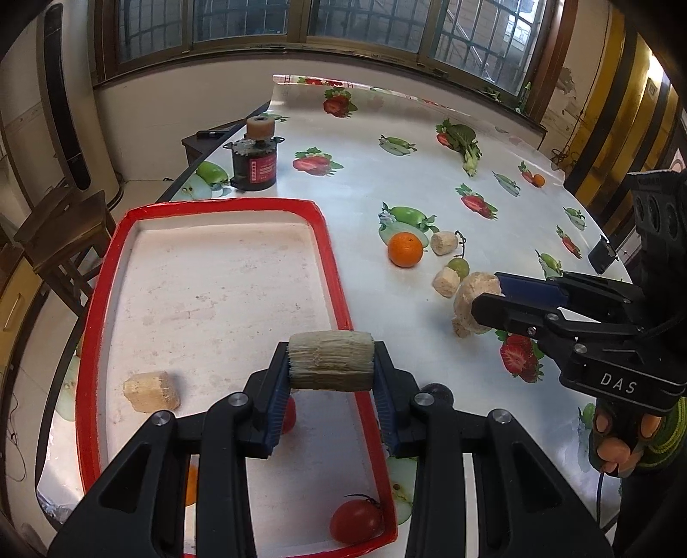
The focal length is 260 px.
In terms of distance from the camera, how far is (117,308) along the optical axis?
0.179 meters

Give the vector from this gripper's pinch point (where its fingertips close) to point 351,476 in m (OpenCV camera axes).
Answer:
(0.015, 0.099, 0.015)

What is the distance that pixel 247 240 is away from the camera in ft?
0.821

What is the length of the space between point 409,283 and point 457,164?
1.198ft

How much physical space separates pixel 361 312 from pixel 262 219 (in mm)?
138

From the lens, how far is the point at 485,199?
0.393 m

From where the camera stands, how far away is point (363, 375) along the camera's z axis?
0.355 ft

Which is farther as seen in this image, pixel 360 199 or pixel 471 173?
pixel 471 173

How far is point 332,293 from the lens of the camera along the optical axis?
0.712 feet

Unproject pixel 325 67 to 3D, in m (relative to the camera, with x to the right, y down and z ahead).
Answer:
(-0.025, -1.020, 0.954)

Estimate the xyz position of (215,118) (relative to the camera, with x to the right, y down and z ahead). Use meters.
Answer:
(-0.650, -0.923, 1.191)

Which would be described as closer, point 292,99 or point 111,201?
point 292,99

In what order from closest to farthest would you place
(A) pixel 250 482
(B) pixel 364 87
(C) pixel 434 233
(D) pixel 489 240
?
(A) pixel 250 482 → (C) pixel 434 233 → (D) pixel 489 240 → (B) pixel 364 87

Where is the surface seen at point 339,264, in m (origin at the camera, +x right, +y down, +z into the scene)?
(0.009, -0.017, 0.260)

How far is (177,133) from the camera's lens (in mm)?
1251

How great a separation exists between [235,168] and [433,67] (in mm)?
1283

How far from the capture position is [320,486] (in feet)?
0.454

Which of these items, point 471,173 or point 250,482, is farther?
point 471,173

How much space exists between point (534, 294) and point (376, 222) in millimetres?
202

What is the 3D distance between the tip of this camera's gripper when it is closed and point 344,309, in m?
0.068

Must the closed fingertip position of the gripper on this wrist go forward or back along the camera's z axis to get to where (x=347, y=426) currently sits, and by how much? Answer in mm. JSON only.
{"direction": "forward", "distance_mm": 38}

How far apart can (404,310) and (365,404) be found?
0.104 meters

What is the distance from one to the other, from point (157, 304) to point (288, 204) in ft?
0.522

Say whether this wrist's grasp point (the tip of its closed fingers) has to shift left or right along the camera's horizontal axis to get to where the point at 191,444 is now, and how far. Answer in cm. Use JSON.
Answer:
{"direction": "left", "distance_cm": 4.4}

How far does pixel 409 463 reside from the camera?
15.6 centimetres

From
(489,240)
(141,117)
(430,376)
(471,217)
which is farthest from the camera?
(141,117)

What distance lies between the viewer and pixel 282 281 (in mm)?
231
